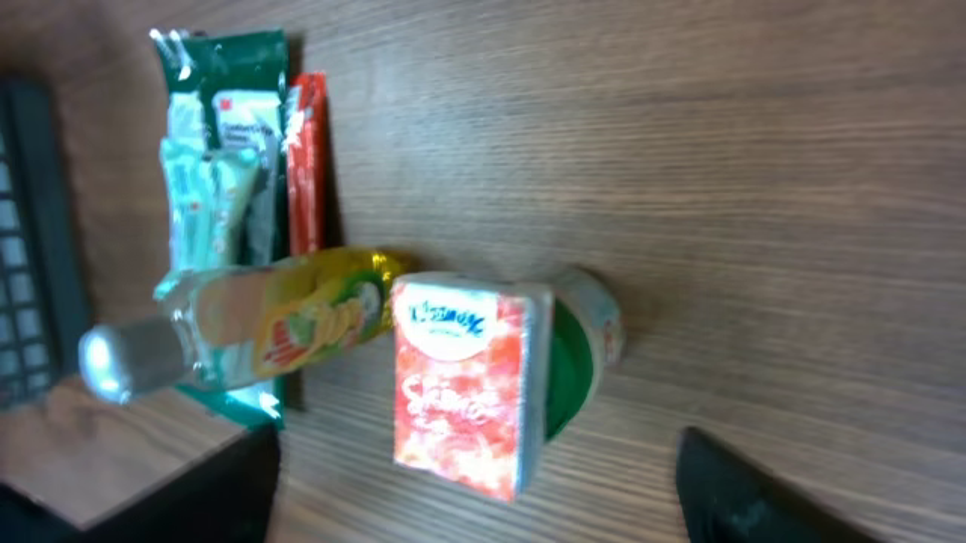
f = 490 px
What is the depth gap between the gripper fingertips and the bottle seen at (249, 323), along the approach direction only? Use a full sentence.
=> Projected onto the approach axis, the distance from the fingertips to the bottle seen at (249, 323) comes to 116 mm.
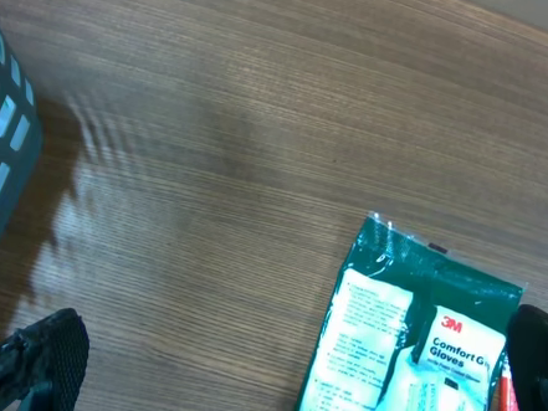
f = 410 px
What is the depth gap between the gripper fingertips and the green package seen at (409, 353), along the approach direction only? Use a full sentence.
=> Projected onto the approach axis, the distance from the fingertips to the green package seen at (409, 353) comes to 131 mm.
